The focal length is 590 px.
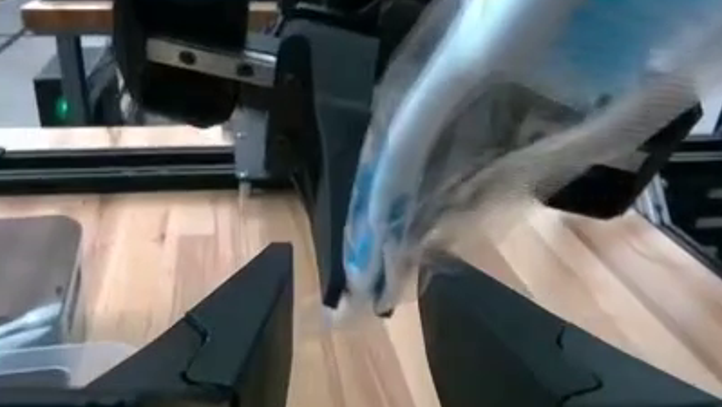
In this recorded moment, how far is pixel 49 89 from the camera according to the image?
1909 mm

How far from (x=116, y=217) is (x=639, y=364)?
0.569m

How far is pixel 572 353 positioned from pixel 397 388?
0.352 meters

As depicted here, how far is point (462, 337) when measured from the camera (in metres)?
0.087

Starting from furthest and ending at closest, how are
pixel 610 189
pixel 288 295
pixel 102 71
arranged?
pixel 102 71, pixel 610 189, pixel 288 295

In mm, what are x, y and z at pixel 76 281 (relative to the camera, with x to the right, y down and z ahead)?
(-204, 56, 404)

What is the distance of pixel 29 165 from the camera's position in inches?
24.39

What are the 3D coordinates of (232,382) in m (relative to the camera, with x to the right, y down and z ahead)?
(-0.013, 0.018, 0.060)

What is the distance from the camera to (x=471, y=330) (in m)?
0.083

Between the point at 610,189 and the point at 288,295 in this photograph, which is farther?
the point at 610,189

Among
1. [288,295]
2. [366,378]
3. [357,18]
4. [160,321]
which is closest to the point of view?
[288,295]

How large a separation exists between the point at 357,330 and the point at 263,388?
0.386 m

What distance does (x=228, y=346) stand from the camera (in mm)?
68

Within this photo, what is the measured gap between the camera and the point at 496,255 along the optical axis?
22.22 inches

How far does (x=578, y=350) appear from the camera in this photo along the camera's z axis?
0.234 feet

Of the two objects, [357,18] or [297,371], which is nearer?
[357,18]

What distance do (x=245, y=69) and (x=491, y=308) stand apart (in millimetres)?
151

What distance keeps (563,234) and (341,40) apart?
48.9 centimetres

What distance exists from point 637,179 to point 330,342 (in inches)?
11.15

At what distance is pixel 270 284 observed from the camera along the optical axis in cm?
8.7

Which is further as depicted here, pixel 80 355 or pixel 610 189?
pixel 80 355

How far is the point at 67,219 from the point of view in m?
0.430

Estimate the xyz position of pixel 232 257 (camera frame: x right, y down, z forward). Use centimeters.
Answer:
(-11.7, 4.9, 52.4)
